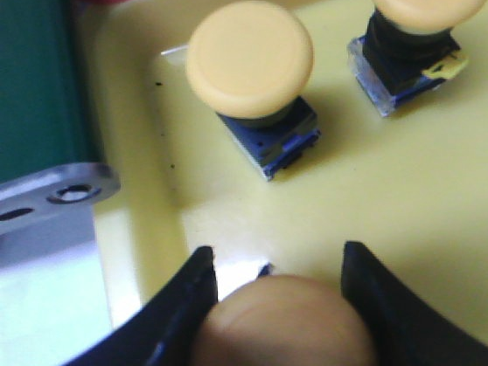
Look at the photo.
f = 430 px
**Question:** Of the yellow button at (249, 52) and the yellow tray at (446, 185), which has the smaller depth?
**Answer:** The yellow button.

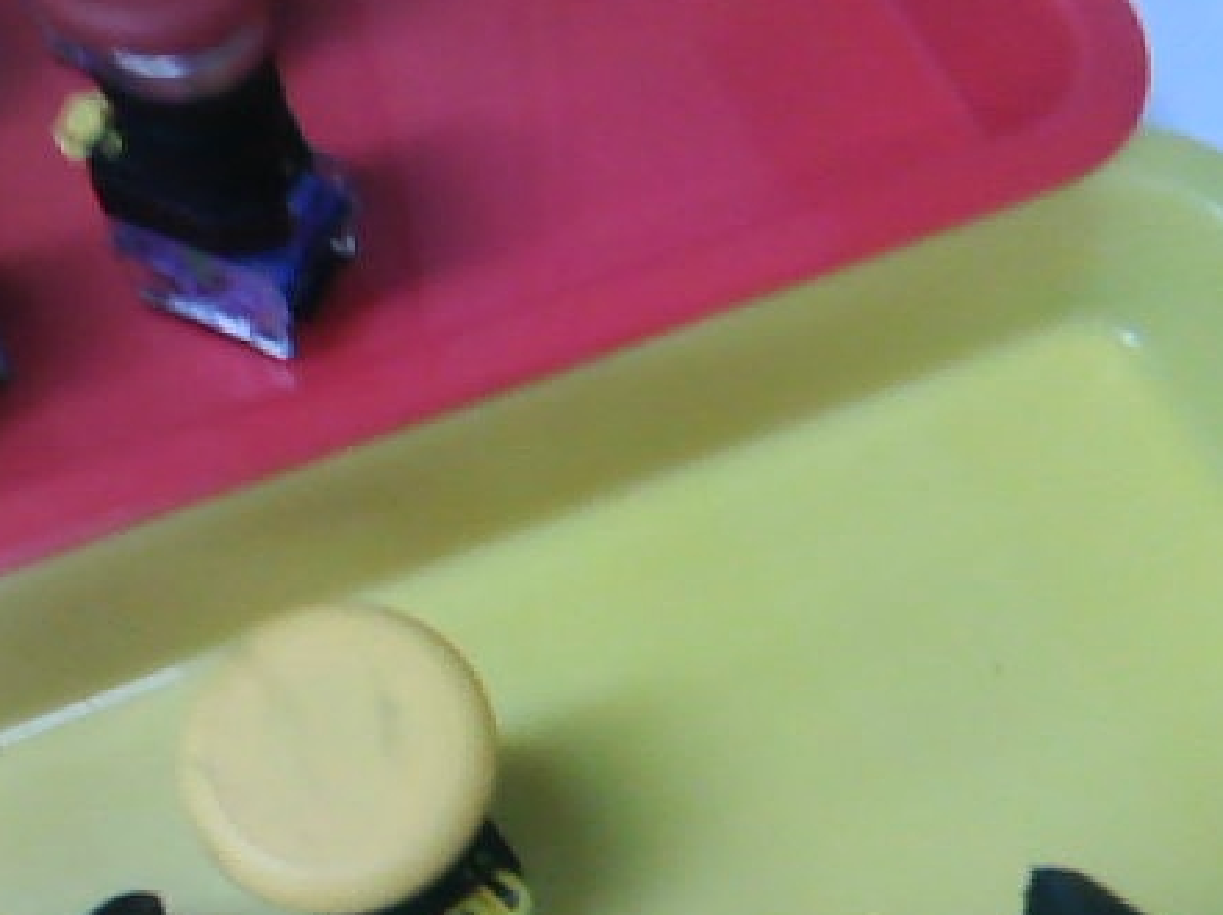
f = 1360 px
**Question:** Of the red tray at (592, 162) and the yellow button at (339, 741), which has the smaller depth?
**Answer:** The yellow button.

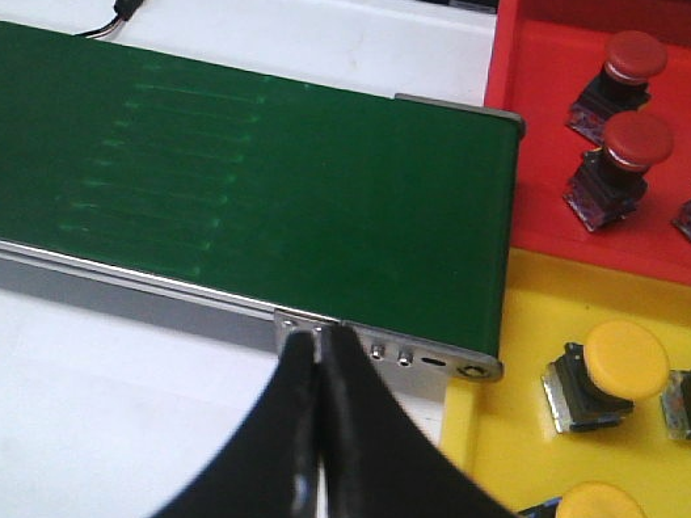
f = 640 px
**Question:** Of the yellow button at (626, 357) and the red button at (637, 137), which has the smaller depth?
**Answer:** The yellow button.

